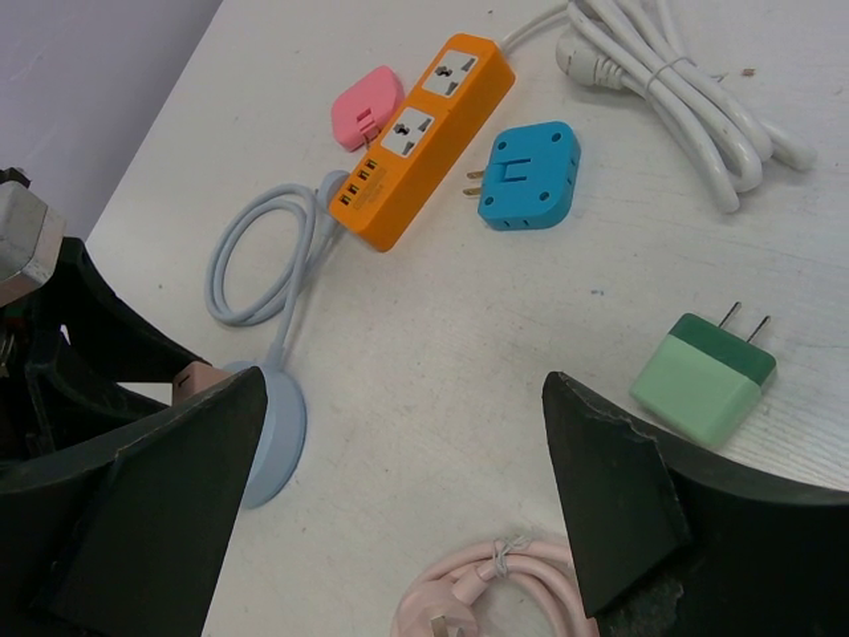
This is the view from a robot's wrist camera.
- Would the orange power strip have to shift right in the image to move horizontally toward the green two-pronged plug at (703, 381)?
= yes
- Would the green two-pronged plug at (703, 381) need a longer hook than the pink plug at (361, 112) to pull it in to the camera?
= no
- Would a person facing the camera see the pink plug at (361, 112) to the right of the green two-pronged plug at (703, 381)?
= yes
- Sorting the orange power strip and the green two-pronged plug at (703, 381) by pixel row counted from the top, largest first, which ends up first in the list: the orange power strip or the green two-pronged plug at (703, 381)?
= the green two-pronged plug
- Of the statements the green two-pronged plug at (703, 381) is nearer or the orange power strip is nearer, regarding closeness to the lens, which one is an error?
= the orange power strip is nearer
